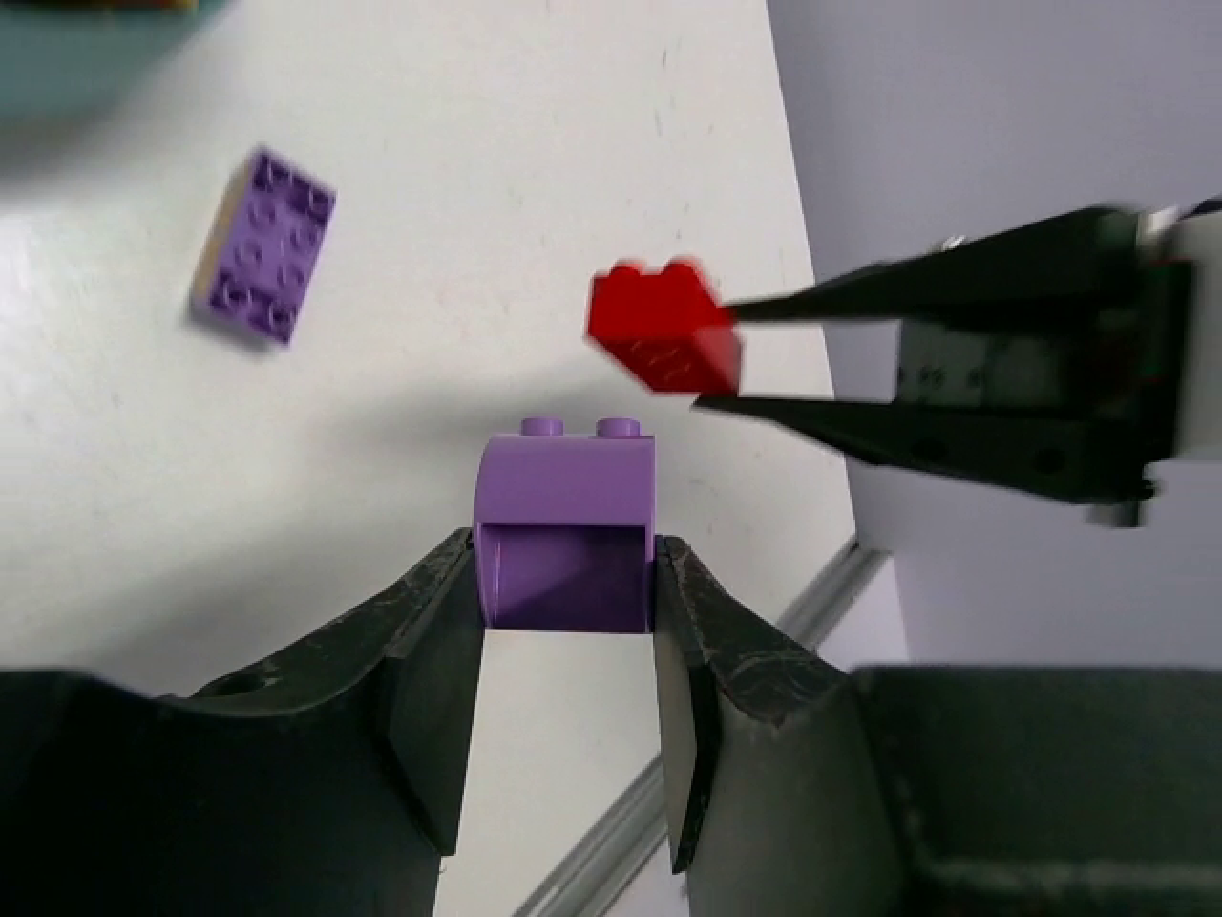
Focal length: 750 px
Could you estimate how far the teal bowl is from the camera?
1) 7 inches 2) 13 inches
1
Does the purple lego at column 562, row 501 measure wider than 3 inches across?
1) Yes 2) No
2
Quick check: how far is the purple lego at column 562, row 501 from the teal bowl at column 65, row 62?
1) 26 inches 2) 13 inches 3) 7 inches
3
